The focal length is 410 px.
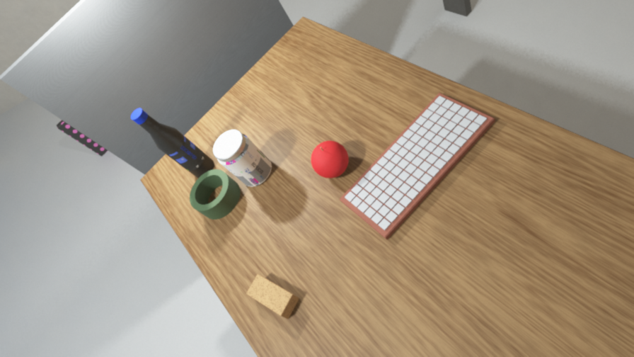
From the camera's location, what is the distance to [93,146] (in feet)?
8.177

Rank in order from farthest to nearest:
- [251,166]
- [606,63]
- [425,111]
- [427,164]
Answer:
1. [606,63]
2. [251,166]
3. [425,111]
4. [427,164]

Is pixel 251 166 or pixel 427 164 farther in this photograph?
pixel 251 166

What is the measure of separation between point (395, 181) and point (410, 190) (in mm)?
36

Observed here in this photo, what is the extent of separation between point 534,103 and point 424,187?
1025 mm

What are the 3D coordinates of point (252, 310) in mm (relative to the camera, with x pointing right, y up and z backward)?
(-123, -253, -782)

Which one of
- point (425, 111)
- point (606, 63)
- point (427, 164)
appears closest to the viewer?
point (427, 164)

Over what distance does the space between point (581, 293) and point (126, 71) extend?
111.8 cm

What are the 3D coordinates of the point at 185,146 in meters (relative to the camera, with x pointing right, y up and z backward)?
(-0.304, 0.075, -0.944)

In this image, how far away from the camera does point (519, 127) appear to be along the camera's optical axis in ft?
2.423

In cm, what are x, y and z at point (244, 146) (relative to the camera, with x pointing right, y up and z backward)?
(-15.2, 6.7, -85.1)

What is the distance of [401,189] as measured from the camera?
757 mm

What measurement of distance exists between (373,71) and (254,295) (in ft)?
1.856

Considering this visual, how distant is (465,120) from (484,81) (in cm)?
100.5

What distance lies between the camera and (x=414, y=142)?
31.44 inches

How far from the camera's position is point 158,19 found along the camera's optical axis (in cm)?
107.6

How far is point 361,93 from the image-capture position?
941mm

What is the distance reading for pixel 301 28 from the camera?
3.808ft

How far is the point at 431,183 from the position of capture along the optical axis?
740 millimetres

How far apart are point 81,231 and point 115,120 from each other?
1.431 meters

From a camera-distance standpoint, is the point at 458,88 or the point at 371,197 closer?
the point at 371,197

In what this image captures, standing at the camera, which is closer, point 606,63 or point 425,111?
point 425,111

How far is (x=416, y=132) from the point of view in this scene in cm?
80.9
